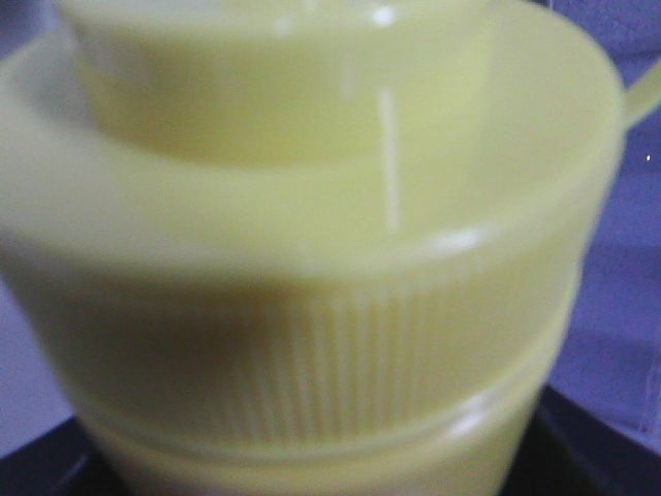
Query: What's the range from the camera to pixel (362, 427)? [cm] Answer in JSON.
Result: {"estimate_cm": 9.3}
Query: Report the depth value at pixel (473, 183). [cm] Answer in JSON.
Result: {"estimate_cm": 17.2}
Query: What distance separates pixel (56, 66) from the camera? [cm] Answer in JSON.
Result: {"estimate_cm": 17.8}
